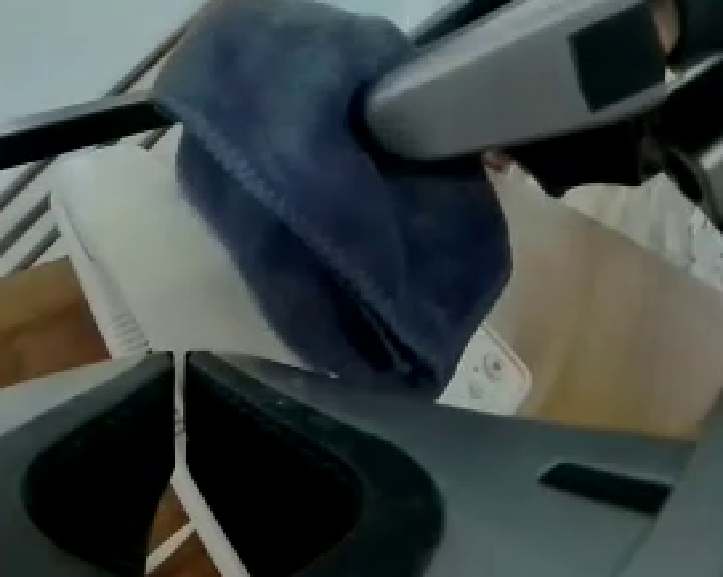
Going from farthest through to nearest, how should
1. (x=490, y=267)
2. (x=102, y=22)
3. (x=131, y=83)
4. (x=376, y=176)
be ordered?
(x=131, y=83)
(x=102, y=22)
(x=490, y=267)
(x=376, y=176)

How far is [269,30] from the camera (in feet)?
0.337

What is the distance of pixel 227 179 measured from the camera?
0.369 ft

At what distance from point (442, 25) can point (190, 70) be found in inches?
3.60

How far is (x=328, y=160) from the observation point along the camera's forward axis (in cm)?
11.0

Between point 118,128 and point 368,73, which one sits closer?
point 368,73

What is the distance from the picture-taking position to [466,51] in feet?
0.301

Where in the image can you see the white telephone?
[115, 253]

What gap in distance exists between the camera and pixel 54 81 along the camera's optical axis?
4.313ft

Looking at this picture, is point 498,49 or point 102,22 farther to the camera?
point 102,22

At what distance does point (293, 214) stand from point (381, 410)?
0.176 feet

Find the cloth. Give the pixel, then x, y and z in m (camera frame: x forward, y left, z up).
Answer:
[349,184], at (0.113, 0.002, 0.028)

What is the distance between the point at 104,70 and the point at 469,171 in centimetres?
212.4

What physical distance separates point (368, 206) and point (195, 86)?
6.3 cm

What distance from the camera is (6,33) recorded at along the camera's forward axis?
101.1 centimetres

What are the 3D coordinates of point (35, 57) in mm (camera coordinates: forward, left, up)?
(1176, 1403, 1008)

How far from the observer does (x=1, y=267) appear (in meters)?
1.509

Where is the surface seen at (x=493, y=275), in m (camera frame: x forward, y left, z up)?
(0.138, -0.041, 0.003)

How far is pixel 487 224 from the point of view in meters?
0.134
